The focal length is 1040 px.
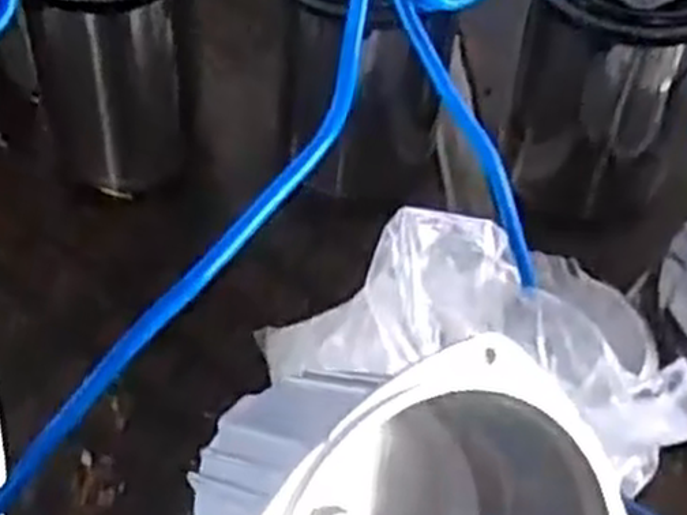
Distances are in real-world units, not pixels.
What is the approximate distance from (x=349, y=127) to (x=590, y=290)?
0.20 metres

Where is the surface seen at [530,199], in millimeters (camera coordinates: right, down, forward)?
(135, -42, 805)

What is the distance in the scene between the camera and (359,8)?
0.46 m

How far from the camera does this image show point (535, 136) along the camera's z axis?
782 mm

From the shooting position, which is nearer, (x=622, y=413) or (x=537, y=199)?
(x=622, y=413)

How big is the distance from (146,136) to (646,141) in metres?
0.35

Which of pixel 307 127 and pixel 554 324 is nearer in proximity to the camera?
pixel 554 324

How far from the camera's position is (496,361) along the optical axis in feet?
1.03

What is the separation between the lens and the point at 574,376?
1.899 ft

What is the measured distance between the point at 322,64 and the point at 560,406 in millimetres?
485

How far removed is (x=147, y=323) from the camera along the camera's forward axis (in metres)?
0.40

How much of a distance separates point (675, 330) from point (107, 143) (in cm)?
41.3

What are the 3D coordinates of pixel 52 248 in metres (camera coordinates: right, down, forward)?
(-0.222, -0.007, 0.772)

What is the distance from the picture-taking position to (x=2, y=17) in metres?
0.47

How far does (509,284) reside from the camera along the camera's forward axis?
592 mm

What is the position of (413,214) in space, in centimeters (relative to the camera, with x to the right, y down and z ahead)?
(3.4, -2.2, 54.9)

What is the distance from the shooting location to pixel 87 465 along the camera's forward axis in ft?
2.16

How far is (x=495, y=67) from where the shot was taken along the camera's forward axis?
0.87 metres

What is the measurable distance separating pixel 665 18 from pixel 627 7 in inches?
0.87

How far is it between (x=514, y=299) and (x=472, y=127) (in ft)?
0.34
